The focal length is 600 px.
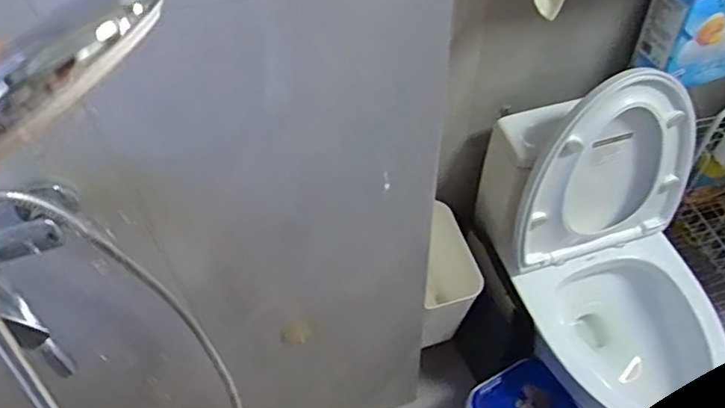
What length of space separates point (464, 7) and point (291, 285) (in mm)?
600

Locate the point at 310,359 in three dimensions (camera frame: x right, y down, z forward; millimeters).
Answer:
(-100, 303, 1184)

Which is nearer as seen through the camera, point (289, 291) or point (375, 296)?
point (289, 291)

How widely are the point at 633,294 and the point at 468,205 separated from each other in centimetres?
42.6

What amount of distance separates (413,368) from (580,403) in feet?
1.234

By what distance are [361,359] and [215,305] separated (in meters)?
0.435

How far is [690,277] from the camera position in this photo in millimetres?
1215

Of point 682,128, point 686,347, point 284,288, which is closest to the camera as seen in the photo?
point 284,288

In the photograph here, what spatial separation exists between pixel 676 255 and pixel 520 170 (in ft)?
1.363

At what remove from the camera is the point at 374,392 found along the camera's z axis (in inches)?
54.83

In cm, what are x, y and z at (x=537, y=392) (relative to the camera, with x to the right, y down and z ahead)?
(38.4, 41.2, 127.9)

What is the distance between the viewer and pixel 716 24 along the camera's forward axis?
104.7 centimetres

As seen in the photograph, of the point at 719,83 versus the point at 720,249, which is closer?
the point at 719,83

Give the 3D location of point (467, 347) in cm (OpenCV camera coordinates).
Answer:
(24.3, 33.1, 136.9)

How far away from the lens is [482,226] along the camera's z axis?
4.381 ft

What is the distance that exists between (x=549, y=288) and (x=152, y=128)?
991 millimetres

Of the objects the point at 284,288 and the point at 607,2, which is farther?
the point at 607,2

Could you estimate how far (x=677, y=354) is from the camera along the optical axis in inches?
50.20

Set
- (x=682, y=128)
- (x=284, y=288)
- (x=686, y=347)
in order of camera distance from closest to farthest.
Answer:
(x=284, y=288) → (x=682, y=128) → (x=686, y=347)

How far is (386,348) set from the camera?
1.275 meters

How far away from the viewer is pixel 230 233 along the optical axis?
0.840 metres

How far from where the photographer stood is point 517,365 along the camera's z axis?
1.317 metres

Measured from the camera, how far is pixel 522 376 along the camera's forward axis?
1.304m
